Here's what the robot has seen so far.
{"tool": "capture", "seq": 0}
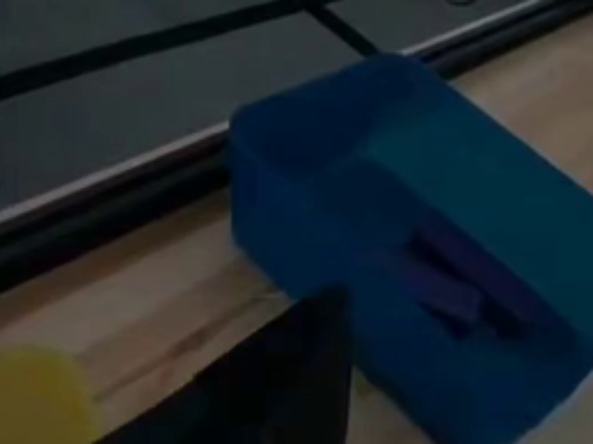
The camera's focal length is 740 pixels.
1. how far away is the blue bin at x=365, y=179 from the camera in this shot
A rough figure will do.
Approx. 41 cm
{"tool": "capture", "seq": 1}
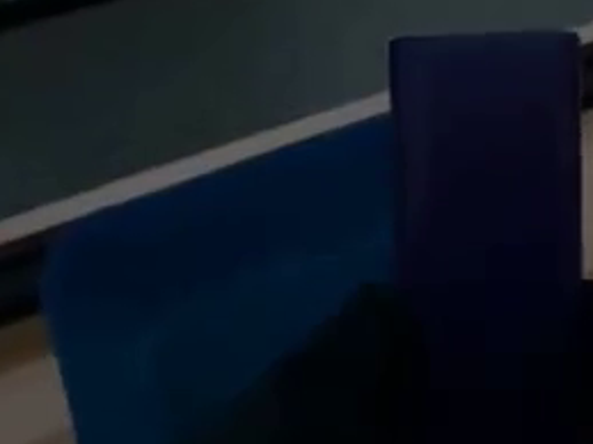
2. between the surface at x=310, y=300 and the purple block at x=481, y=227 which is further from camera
The surface at x=310, y=300
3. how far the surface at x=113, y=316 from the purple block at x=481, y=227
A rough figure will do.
Approx. 16 cm
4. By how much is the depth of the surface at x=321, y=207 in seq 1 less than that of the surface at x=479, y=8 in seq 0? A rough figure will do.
207 cm
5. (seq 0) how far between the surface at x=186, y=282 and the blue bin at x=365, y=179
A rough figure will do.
Approx. 12 cm
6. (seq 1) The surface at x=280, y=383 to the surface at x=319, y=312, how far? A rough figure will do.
Approx. 18 cm
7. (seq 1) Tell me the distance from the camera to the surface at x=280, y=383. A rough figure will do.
Approx. 8 cm
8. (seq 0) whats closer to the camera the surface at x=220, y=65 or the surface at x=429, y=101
The surface at x=429, y=101
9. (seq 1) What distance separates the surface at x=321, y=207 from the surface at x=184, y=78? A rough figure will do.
Approx. 120 cm
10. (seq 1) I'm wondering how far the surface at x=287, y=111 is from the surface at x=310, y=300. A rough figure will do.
Approx. 111 cm
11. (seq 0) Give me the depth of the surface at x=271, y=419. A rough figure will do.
Approx. 7 cm
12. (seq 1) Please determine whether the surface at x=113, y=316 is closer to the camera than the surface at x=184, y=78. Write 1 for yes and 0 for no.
1
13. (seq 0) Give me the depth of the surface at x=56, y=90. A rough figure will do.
Approx. 169 cm
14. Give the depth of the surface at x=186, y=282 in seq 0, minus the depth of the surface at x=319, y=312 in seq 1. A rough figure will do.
10 cm
